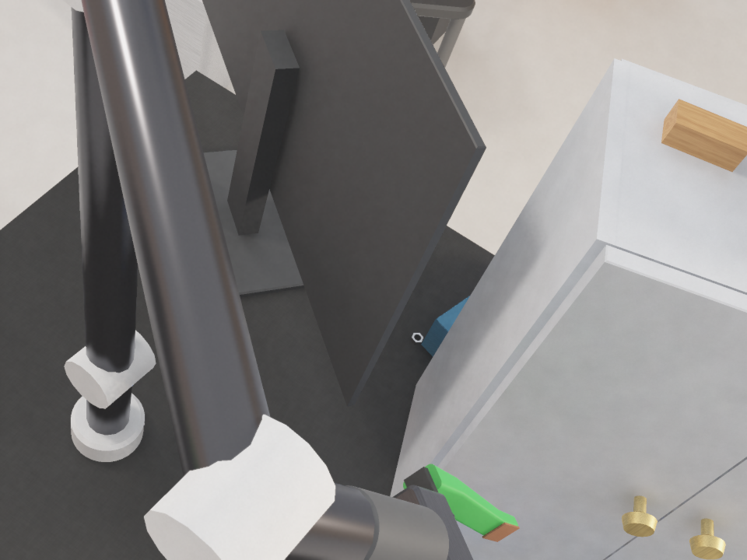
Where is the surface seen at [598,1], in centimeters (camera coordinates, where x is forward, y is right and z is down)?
(275.7, 68.4, -84.4)

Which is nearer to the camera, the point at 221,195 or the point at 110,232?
the point at 110,232

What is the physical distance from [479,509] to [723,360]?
0.185 meters

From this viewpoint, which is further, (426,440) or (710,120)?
(426,440)

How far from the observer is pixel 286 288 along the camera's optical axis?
1.079 meters

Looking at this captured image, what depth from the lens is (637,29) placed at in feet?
8.936

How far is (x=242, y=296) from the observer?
1.060 metres

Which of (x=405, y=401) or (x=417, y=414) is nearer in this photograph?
(x=417, y=414)

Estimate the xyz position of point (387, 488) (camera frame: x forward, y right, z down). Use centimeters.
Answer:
(97.1, 1.5, 22.3)

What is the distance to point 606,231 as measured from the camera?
55.5 cm

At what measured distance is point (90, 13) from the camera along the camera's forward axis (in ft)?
1.469

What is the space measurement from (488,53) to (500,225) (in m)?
0.607

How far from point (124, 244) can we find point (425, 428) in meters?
0.377

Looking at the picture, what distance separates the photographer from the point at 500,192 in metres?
2.182

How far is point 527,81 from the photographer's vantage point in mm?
2450

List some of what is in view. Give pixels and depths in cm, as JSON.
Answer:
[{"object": "block", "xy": [705, 135], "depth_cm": 60.4}]

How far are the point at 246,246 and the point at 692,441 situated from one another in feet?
1.960

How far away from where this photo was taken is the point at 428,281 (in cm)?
114.7
